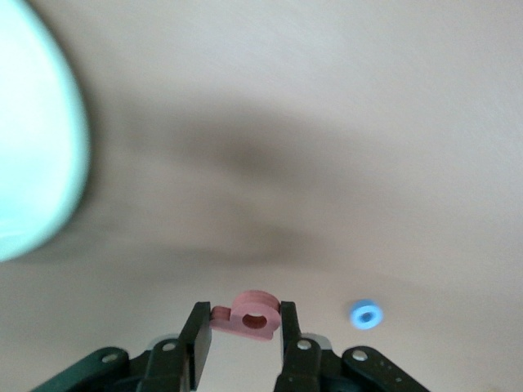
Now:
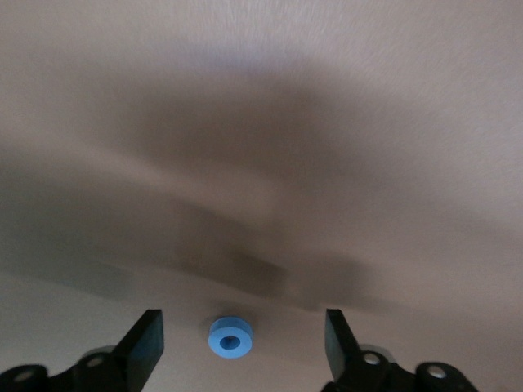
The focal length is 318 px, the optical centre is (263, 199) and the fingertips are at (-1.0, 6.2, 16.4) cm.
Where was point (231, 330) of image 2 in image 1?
[365, 309]
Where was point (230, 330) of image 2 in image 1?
[365, 309]
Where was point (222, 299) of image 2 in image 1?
[353, 287]
